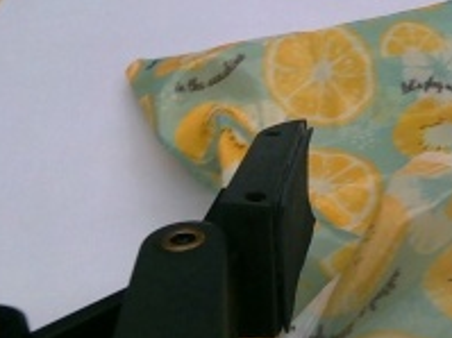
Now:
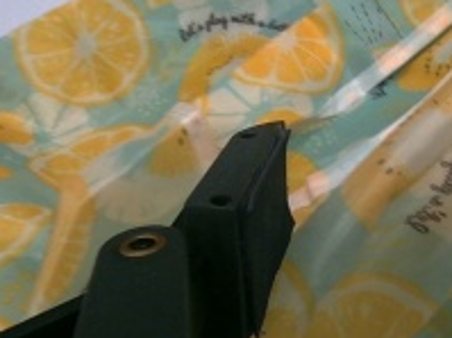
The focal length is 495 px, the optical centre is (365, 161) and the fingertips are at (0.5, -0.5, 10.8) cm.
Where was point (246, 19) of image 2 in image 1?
out of view
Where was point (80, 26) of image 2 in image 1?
[322, 53]
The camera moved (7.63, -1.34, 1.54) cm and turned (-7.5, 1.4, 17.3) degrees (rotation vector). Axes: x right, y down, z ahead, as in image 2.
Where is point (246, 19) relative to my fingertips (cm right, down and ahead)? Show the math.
Same point in image 1: out of view, so can't triangulate
Estimated depth: about 22.1 cm
Right of the camera = (x - centre x) * depth / focal length = (246 - 365) * 22.1 / 495 = -5.3 cm
Down from the camera = (y - centre y) * depth / focal length = (19 - 161) * 22.1 / 495 = -6.3 cm
From the fingertips = (right, down, depth) - fingertips = (-5.3, -6.3, 22.1) - (0.5, -0.5, 10.8) = (-5.8, -5.8, 11.3) cm
Between the fingers? no
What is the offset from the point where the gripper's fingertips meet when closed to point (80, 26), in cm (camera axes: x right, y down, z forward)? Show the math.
Same point in image 1: (322, 53)
Lens distortion: small
With the camera's turn undone = (322, 53) rotated by (7.5, -1.4, -17.3) degrees = (267, 4)
Parallax in x = 267 - 80 = 187 px
Pixels from centre = 267 - 365 = -98 px
Depth = (focal length * move right - pixels from centre * move ahead) / parallax = (495 * 7.63 - (-98) * 1.54) / 187 = (3776.85 - (-150.92)) / 187 = 3927.77 / 187 = 21.0 cm
Right of the camera = (x - centre x) * depth / focal length = (80 - 365) * 21.0 / 495 = -12.1 cm
Down from the camera = (y - centre y) * depth / focal length = (26 - 161) * 21.0 / 495 = -5.7 cm
From the fingertips = (right, down, depth) - fingertips = (-12.1, -5.7, 21.0) - (0.5, -0.5, 10.8) = (-12.6, -5.2, 10.2) cm
Between the fingers? no
